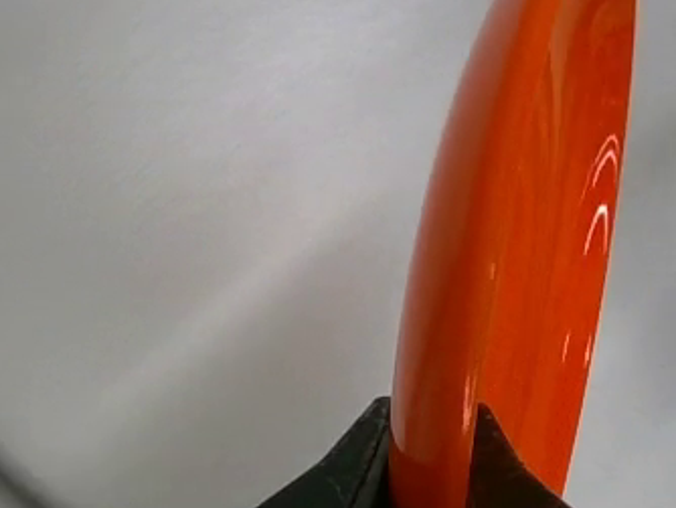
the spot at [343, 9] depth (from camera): 35.6 centimetres
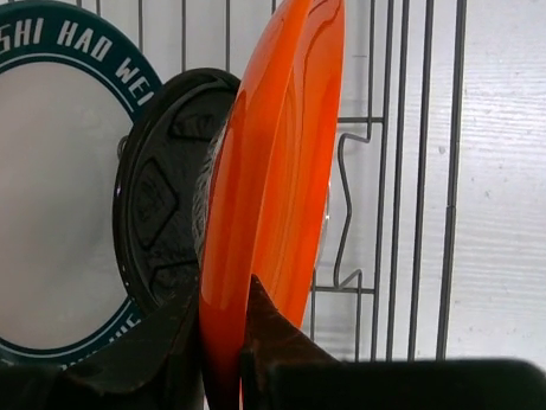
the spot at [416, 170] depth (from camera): 31.6 centimetres
